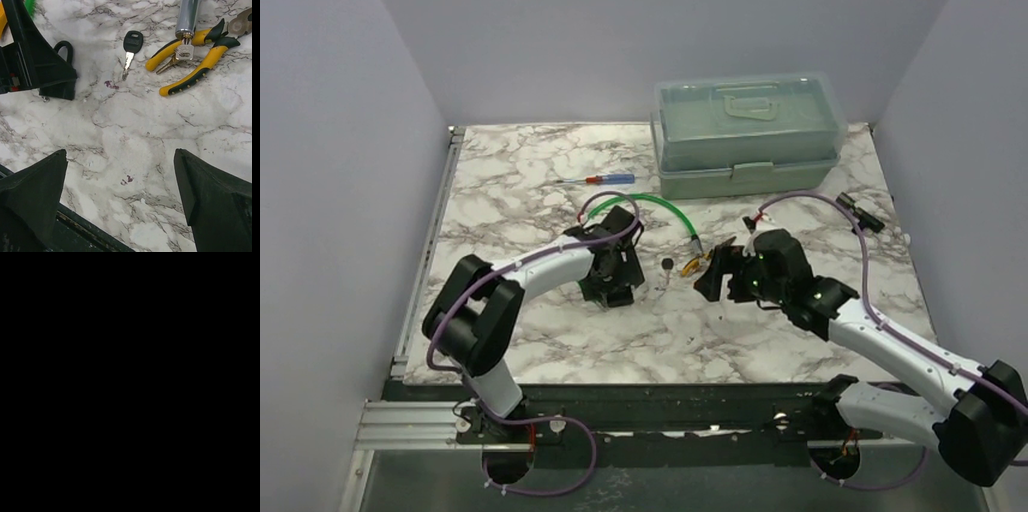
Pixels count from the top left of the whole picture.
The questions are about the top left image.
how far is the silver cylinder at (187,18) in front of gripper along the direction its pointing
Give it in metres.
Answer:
0.138 metres.
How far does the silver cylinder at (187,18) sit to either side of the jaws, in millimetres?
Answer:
65 millimetres right.
